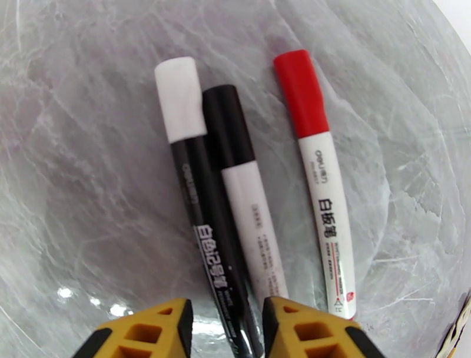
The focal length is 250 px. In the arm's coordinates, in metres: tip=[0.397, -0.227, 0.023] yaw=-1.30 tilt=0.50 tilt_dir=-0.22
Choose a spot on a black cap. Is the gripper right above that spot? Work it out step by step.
Black cap: pixel (226, 126)
Going straight down, the gripper lands at: (234, 304)
Gap right in the image ≈ -0.004 m
Gap up in the image ≈ 0.069 m
Image right, in the arm's axes = (cos(yaw), sin(yaw)) = (cos(-1.30), sin(-1.30)) = (0.267, -0.964)
Image up, in the arm's axes = (-sin(yaw), cos(yaw)) = (0.964, 0.267)
Move = gap right × image right + gap up × image up = -0.004 × (0.267, -0.964) + 0.069 × (0.964, 0.267) = (0.065, 0.022) m
New position = tip + move = (0.397, -0.227) + (0.065, 0.022) = (0.462, -0.205) m
Distance to move = √(0.065² + 0.022²) = 0.069 m
Lined up (within 0.02 m)? 0.069 ≥ 0.02, so no
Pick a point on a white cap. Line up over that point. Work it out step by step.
White cap: pixel (179, 97)
Going straight down, the gripper lands at: (234, 304)
Gap right in the image ≈ -0.021 m
Gap up in the image ≈ 0.081 m
Image right, in the arm's axes = (cos(yaw), sin(yaw)) = (cos(-1.30), sin(-1.30)) = (0.267, -0.964)
Image up, in the arm's axes = (-sin(yaw), cos(yaw)) = (0.964, 0.267)
Move = gap right × image right + gap up × image up = -0.021 × (0.267, -0.964) + 0.081 × (0.964, 0.267) = (0.072, 0.042) m
New position = tip + move = (0.397, -0.227) + (0.072, 0.042) = (0.469, -0.185) m
Distance to move = √(0.072² + 0.042²) = 0.083 m
Lined up to begin with (within 0.02 m)? 0.083 ≥ 0.02, so no
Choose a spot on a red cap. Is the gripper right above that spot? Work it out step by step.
Red cap: pixel (301, 91)
Going straight down, the gripper lands at: (234, 304)
Gap right in the image ≈ 0.028 m
Gap up in the image ≈ 0.088 m
Image right, in the arm's axes = (cos(yaw), sin(yaw)) = (cos(-1.30), sin(-1.30)) = (0.267, -0.964)
Image up, in the arm's axes = (-sin(yaw), cos(yaw)) = (0.964, 0.267)
Move = gap right × image right + gap up × image up = 0.028 × (0.267, -0.964) + 0.088 × (0.964, 0.267) = (0.092, -0.003) m
New position = tip + move = (0.397, -0.227) + (0.092, -0.003) = (0.489, -0.230) m
Distance to move = √(0.092² + (-0.003)²) = 0.092 m
Lined up (within 0.02 m)? 0.092 ≥ 0.02, so no
